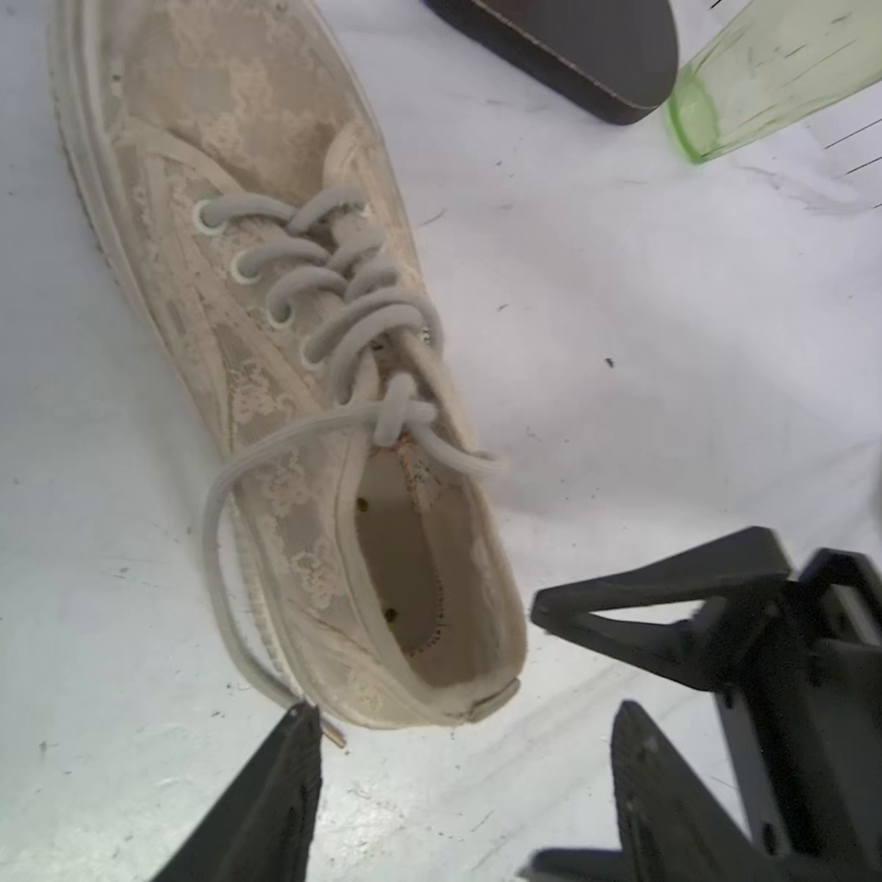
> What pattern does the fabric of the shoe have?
The fabric has a lacy floral pattern.
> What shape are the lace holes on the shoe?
Round
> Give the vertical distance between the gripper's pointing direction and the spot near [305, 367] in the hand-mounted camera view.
A correction of 4.3 centimeters up.
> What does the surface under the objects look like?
A white, marble-like surface with small dark specks
